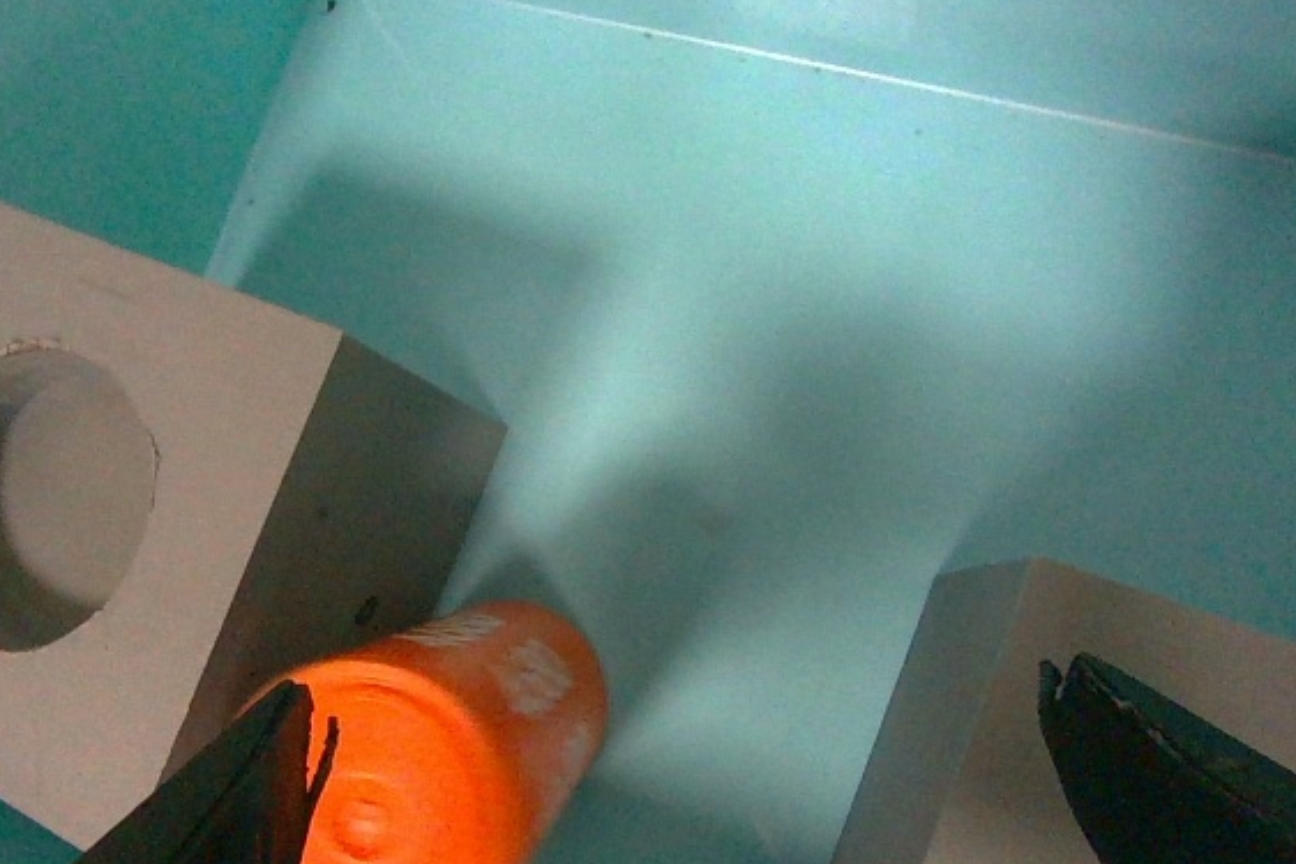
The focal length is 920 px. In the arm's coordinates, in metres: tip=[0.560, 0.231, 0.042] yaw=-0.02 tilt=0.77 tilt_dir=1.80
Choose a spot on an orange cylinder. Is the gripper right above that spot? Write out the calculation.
Orange cylinder: pixel (434, 789)
Spot straight below the gripper: (712, 685)
Error right in the picture ≈ -0.032 m
Error up in the picture ≈ -0.015 m
Picture right, in the arm's axes = (cos(yaw), sin(yaw)) = (cos(-0.02), sin(-0.02)) = (1.000, -0.020)
Picture up, in the arm's axes = (-sin(yaw), cos(yaw)) = (0.020, 1.000)
Move = error right × picture right + error up × picture up = -0.032 × (1.000, -0.020) + (-0.015) × (0.020, 1.000) = (-0.032, -0.014) m
New position = tip + move = (0.560, 0.231) + (-0.032, -0.014) = (0.528, 0.217) m
Length of the move = √((-0.032)² + (-0.014)²) = 0.035 m
Lined up (within 0.02 m)? 0.035 ≥ 0.02, so no
